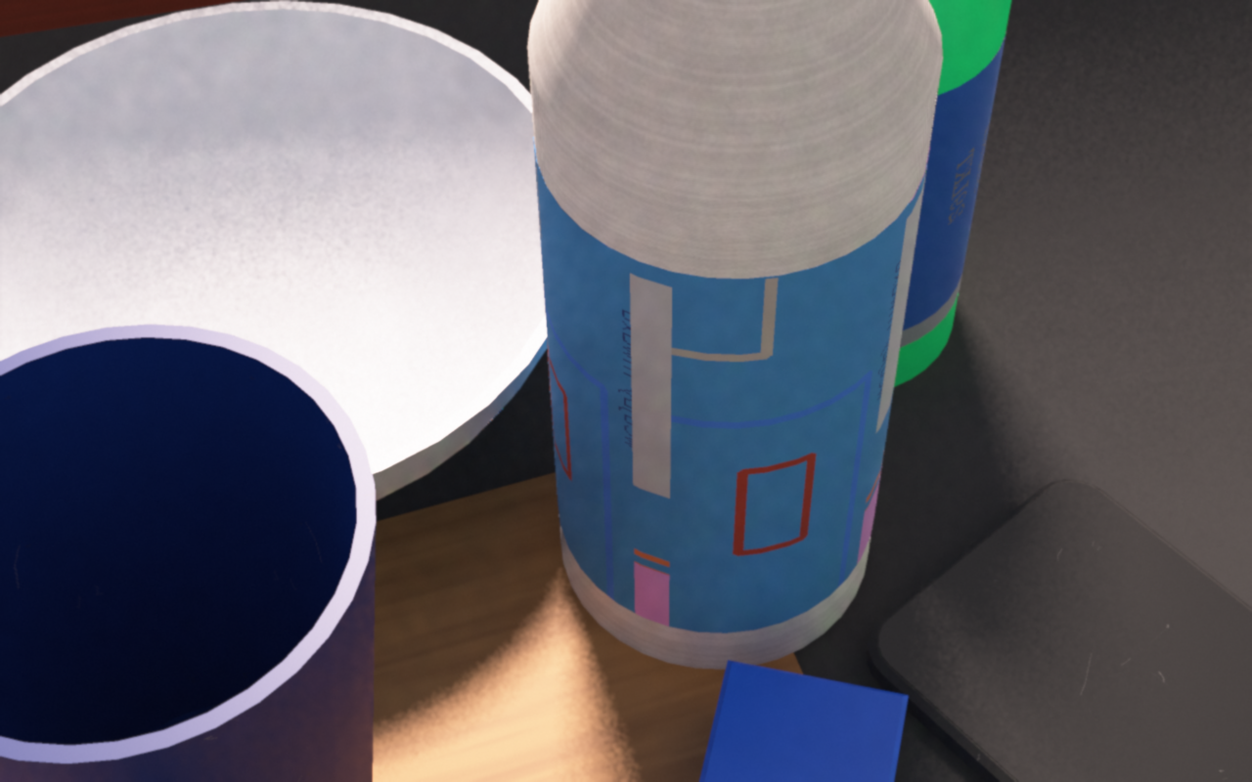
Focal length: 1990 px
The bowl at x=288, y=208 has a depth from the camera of 51 centimeters.
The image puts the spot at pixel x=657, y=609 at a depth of 42 centimeters.
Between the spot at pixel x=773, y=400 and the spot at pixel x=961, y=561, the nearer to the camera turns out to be the spot at pixel x=773, y=400.
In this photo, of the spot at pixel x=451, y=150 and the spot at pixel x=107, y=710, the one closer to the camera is the spot at pixel x=107, y=710.
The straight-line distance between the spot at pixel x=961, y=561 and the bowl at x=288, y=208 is 19 centimeters.
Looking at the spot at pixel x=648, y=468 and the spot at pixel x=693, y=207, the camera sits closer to the spot at pixel x=693, y=207.
